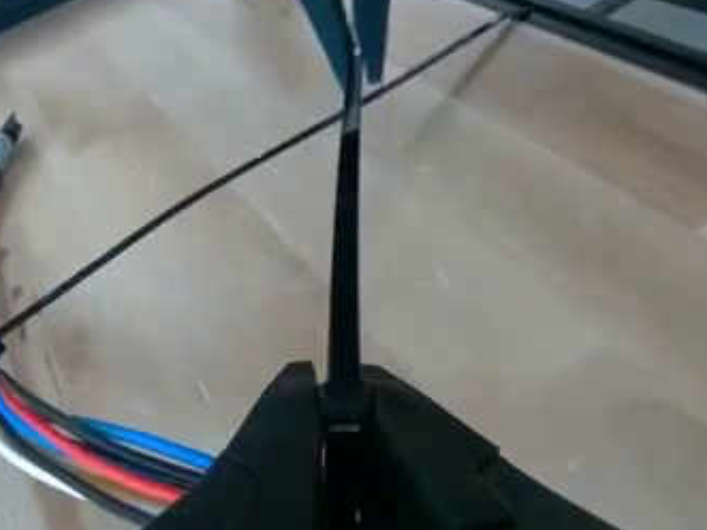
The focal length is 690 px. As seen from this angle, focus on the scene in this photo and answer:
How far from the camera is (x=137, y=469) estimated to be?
6.49 inches

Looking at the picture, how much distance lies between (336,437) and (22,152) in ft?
0.89

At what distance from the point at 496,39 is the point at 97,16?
24.1 centimetres

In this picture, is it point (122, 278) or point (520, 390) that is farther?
point (122, 278)

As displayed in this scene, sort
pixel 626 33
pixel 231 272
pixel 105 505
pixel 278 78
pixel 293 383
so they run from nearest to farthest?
pixel 293 383
pixel 105 505
pixel 231 272
pixel 626 33
pixel 278 78

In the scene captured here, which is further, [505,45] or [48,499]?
[505,45]

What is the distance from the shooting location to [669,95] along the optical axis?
24.4 cm

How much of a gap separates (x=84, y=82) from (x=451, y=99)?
7.48 inches

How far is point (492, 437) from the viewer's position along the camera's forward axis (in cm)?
16.7

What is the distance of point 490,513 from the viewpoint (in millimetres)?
62

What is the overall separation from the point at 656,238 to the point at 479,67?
108mm

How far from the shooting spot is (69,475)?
171mm

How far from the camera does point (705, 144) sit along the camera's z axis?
0.735ft

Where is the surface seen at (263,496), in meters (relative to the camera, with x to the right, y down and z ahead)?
(-0.008, 0.021, 0.063)

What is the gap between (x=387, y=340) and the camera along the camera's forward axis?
0.631ft

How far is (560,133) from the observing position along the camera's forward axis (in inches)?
9.46

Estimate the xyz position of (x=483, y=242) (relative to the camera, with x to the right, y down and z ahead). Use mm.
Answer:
(38, -7, 212)

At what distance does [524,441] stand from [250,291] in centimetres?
9.2

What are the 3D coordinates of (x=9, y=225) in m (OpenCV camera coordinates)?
(-0.138, -0.016, 0.264)

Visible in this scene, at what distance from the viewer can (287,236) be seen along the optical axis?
230 millimetres

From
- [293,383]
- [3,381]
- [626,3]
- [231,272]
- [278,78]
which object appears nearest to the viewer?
[293,383]

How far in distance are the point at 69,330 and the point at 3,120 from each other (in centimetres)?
16.7

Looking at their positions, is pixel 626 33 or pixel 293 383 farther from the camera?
pixel 626 33
